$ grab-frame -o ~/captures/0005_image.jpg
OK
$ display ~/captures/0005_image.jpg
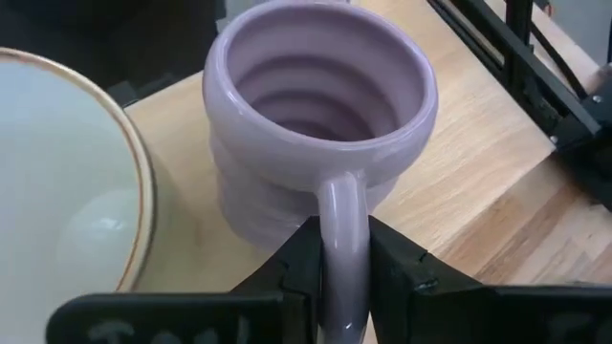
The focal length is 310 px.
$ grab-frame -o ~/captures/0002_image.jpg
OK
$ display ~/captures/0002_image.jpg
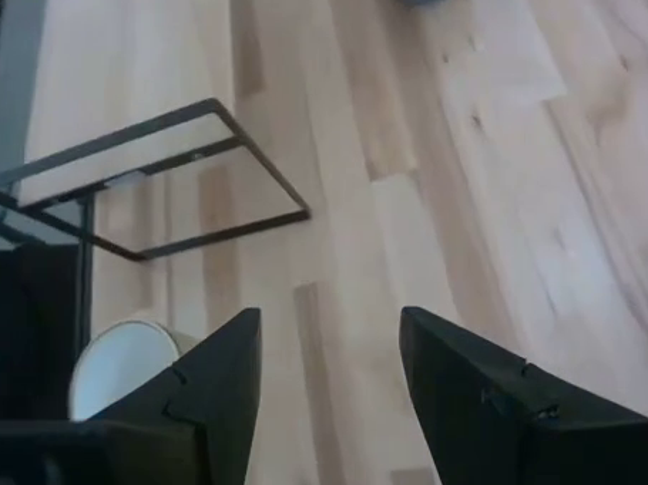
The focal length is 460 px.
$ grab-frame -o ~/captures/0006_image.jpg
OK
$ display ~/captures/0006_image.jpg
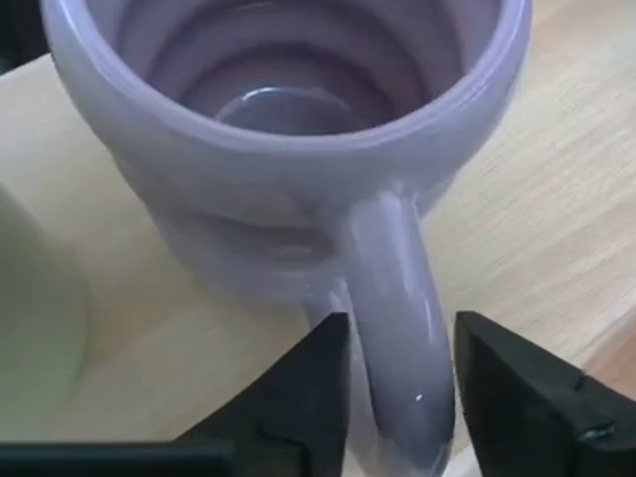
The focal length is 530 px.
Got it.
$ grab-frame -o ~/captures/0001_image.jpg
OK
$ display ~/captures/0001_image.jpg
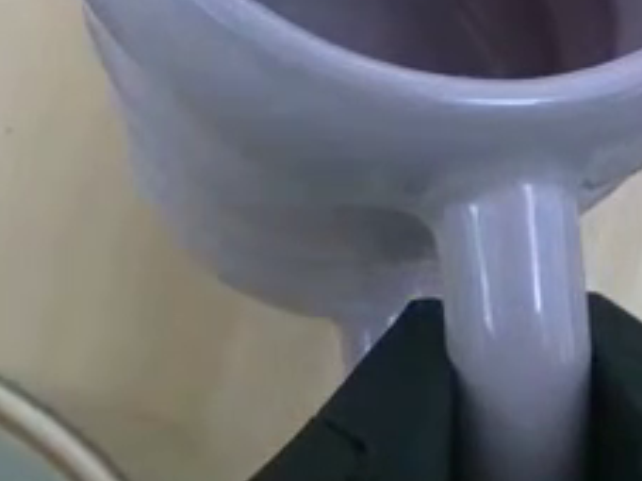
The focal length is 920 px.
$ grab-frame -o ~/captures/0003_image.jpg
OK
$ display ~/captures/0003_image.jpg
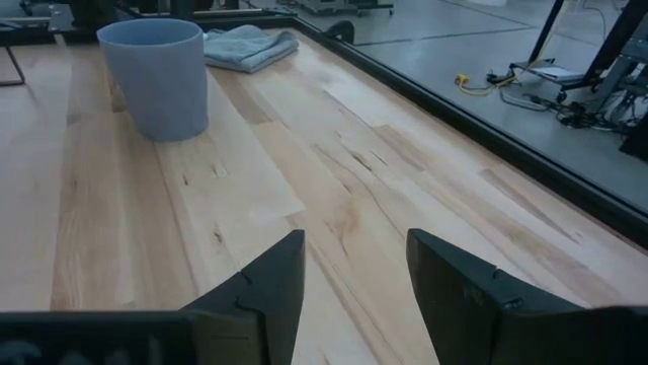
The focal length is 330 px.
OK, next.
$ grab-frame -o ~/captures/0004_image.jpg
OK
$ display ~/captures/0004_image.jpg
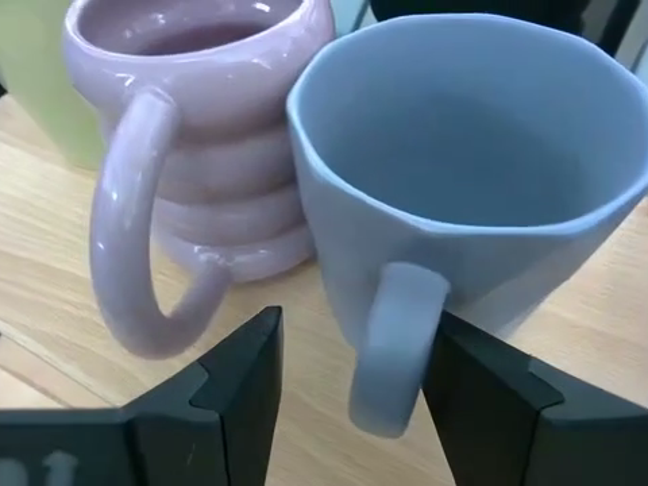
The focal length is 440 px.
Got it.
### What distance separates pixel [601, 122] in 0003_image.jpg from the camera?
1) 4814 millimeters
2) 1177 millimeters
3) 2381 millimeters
3

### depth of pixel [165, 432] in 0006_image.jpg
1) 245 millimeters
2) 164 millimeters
2

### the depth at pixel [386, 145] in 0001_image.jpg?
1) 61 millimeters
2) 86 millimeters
2

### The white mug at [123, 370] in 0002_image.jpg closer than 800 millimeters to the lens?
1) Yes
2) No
1

